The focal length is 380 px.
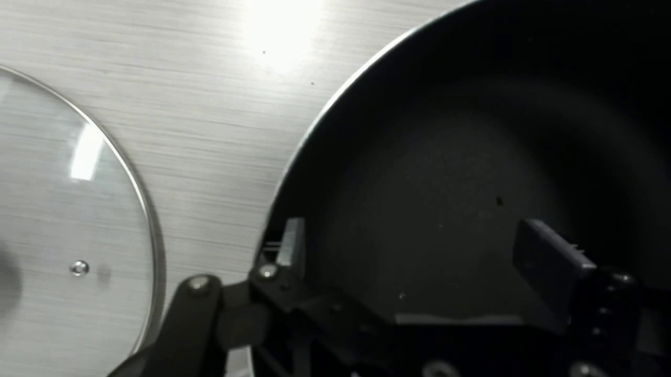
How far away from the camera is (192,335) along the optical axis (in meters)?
0.090

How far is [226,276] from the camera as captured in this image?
0.251 metres

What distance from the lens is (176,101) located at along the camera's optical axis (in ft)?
0.803

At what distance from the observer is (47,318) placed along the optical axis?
0.821ft

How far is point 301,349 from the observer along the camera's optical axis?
0.321ft

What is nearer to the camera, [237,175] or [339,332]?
[339,332]

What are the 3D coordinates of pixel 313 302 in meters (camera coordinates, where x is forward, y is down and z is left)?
(0.095, 0.028, 0.006)

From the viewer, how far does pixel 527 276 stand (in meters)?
0.149

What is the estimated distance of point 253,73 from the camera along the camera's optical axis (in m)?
0.243

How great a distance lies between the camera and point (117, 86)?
0.807 ft

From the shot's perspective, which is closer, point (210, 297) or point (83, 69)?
point (210, 297)

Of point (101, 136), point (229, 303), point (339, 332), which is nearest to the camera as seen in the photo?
point (339, 332)

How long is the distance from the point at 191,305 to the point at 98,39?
224 millimetres

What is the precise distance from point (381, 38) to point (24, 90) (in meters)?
0.228

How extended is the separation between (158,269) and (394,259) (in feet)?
0.492

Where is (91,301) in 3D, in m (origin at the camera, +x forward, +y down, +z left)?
(0.248, 0.072, 0.158)

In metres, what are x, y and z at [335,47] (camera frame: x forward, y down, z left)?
(0.240, -0.089, 0.001)

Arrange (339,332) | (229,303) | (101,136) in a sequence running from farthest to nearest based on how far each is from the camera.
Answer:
(101,136), (229,303), (339,332)

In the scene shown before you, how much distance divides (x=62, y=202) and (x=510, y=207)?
0.893ft

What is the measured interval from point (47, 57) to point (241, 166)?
0.468ft

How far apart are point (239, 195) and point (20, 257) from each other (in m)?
0.147

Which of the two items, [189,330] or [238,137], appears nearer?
[189,330]

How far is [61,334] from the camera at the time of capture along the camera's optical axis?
0.250 m
